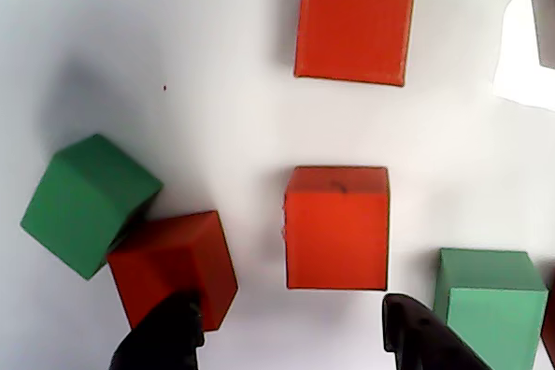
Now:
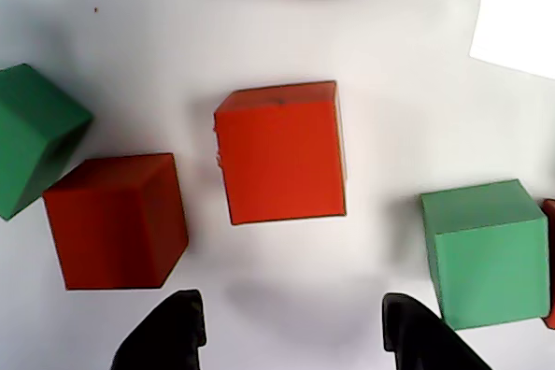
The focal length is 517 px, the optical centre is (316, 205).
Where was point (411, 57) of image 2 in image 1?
[448, 139]
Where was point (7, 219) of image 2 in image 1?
[87, 278]
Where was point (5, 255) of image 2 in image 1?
[70, 301]
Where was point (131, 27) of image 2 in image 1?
[196, 104]
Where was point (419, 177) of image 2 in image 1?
[452, 242]
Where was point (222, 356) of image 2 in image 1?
out of view
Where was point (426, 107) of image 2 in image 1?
[459, 183]
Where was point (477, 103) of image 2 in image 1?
[503, 178]
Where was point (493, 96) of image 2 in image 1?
[517, 171]
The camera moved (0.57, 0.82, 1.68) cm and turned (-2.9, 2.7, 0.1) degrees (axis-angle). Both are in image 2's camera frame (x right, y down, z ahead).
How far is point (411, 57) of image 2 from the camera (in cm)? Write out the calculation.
Match in image 1: (448, 139)
Lens distortion: too large to triangulate
Depth ~ 9.5 cm
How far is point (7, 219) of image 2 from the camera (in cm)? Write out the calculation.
Match in image 1: (87, 278)
Lens distortion: too large to triangulate
Depth ~ 8.8 cm
